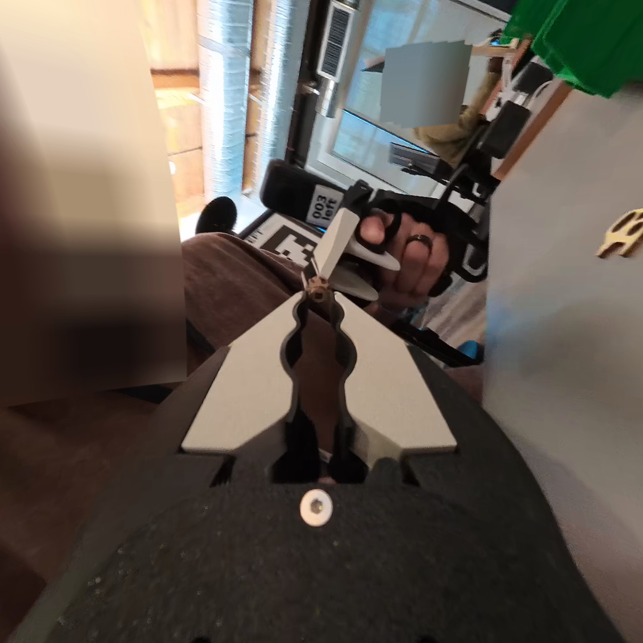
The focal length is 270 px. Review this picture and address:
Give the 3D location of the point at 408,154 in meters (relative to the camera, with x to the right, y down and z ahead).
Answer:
(0.538, -1.036, 1.678)

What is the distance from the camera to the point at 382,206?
207 mm

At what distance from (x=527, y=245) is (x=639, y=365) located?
211 mm

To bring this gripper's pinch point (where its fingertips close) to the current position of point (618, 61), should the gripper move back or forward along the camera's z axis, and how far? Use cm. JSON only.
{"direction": "forward", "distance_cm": 6.3}

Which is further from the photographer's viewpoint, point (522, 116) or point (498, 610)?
point (522, 116)

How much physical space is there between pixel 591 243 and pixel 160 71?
3647 millimetres

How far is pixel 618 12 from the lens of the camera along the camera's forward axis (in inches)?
7.91

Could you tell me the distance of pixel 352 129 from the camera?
4.832m

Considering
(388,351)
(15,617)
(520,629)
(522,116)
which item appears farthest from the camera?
(522,116)

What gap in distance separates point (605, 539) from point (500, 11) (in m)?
5.472

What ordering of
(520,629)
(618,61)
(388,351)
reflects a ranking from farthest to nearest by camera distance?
(618,61) → (388,351) → (520,629)

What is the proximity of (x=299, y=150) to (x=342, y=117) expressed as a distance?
952 millimetres

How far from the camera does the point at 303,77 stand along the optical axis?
3854 millimetres

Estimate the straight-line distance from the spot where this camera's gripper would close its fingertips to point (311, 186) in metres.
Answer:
0.162

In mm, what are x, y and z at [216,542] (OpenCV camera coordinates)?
(-18, 37, 45)

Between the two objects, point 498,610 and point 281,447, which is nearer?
point 498,610

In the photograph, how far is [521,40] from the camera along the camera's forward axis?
1167 mm

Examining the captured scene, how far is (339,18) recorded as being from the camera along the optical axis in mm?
3337

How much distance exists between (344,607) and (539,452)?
0.495 feet

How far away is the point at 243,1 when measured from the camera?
216.3 cm

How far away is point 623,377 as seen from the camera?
0.122 metres

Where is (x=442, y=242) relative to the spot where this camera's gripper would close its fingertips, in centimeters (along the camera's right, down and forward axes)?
(10.9, -5.5, 8.9)

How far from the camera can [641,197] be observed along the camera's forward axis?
6.81 inches

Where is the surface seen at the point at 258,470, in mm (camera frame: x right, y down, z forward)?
(-14, 32, 59)

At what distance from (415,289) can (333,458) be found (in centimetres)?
16.9

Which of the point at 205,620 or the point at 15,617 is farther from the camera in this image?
the point at 15,617

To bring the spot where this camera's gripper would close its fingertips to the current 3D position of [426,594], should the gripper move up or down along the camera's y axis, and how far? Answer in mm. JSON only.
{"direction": "down", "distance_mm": 56}
